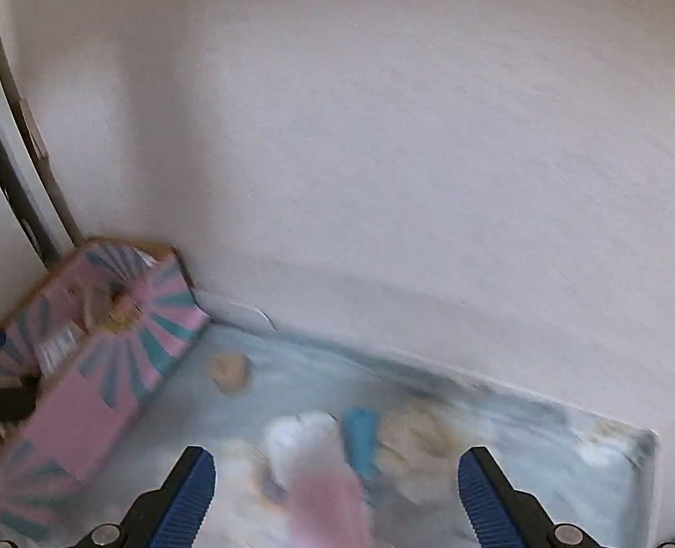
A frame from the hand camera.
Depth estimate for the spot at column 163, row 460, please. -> 11.4 in.
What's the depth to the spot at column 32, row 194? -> 15.0 in.
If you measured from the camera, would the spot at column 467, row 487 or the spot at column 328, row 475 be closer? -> The spot at column 467, row 487.
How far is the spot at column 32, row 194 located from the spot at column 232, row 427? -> 14.9 in.
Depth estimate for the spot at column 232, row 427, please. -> 12.3 in.
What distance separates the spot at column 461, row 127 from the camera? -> 7.9 in.
